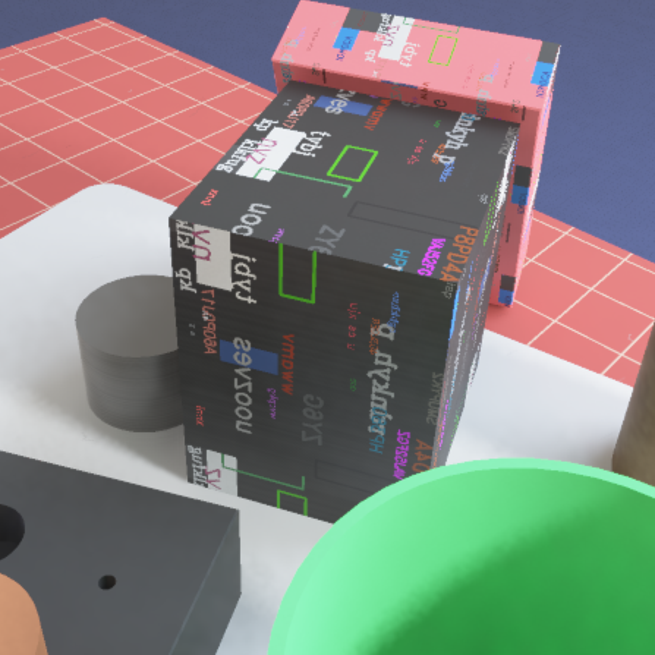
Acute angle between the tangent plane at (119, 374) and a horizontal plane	90 degrees
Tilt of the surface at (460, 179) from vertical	90 degrees
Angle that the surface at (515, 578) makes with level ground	89 degrees
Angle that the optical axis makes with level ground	39 degrees
